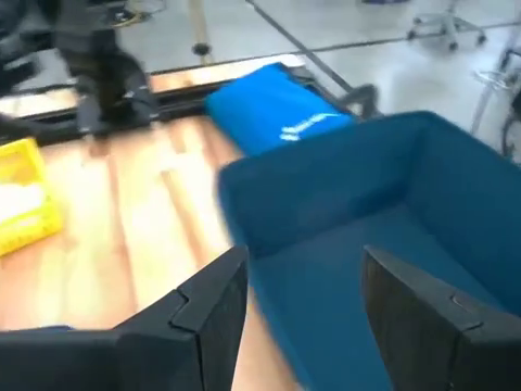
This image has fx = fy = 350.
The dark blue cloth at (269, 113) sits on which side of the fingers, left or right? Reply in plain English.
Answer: It's left for the dark blue cloth at (269, 113).
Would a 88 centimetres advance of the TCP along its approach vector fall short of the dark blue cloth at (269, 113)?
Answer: no
